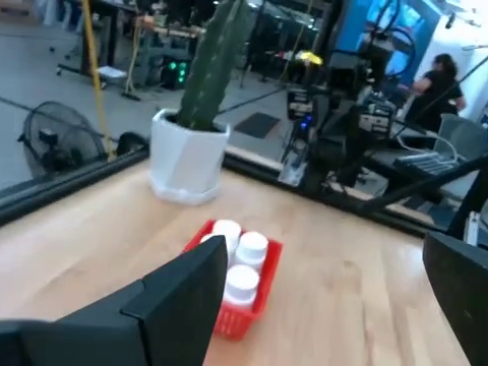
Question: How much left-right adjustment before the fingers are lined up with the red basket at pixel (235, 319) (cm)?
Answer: Centering the tool tip on the red basket calls for a sideways translation of 7.3 cm to the left.

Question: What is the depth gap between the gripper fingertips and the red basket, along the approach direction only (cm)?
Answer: Counting only the direction the gripper points, the red basket is ahead of the jaw tips by 18.6 cm.

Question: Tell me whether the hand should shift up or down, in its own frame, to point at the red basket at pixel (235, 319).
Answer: For pointing at the red basket at pixel (235, 319), the required vertical shift in the gripper's own frame is down.

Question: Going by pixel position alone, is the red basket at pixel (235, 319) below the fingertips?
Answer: Yes.

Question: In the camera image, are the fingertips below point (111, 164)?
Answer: Yes.

